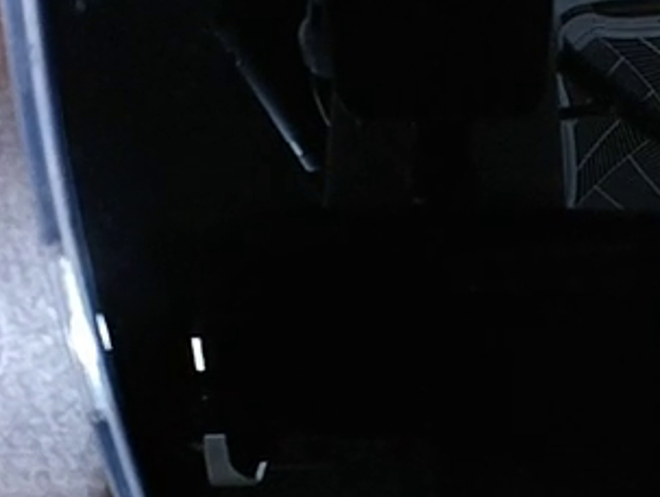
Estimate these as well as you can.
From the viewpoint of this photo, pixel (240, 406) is 7.3 cm away.
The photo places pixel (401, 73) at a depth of 6.1 cm.
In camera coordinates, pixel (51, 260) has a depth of 7.7 cm.
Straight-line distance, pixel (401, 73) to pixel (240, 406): 3.6 cm.
